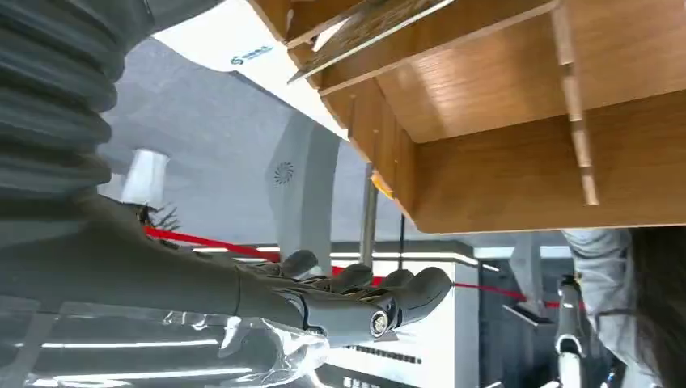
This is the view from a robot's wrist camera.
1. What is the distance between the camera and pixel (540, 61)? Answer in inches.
6.3
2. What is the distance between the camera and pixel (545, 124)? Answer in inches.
7.4
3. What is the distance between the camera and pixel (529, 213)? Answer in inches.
7.1
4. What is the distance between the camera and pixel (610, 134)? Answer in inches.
6.6
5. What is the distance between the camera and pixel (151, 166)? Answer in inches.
105.3
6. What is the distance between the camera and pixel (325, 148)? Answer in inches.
53.8
